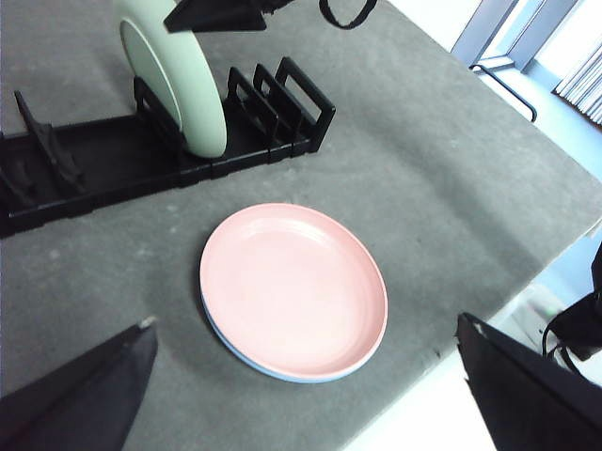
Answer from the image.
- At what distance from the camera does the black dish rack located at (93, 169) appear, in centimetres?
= 48
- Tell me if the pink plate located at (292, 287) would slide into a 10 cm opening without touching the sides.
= no
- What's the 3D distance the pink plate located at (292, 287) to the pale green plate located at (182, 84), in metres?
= 0.23
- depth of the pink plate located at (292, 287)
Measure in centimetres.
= 46
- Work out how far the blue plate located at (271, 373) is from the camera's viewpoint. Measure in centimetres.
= 38
